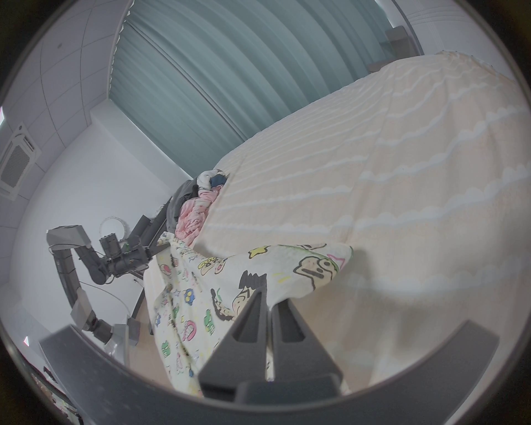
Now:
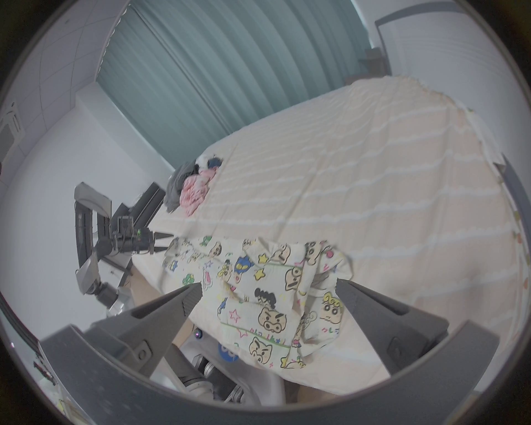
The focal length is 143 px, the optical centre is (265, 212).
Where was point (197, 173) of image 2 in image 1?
[196, 195]
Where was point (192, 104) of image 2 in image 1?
[203, 113]
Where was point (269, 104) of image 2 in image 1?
[285, 105]
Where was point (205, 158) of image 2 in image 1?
[206, 177]
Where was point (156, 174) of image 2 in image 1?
[176, 185]
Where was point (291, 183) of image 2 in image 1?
[302, 240]
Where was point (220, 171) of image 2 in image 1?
[222, 192]
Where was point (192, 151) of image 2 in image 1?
[210, 162]
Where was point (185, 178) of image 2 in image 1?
[183, 201]
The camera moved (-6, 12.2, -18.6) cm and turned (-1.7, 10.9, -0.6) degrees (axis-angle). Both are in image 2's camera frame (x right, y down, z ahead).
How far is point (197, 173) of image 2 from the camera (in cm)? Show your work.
In image 1: (196, 195)
Lens distortion: too large to triangulate
Depth by eye ≈ 78.1 cm
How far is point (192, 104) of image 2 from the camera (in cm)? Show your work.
In image 1: (203, 113)
Lens distortion: too large to triangulate
Depth by eye ≈ 138.0 cm
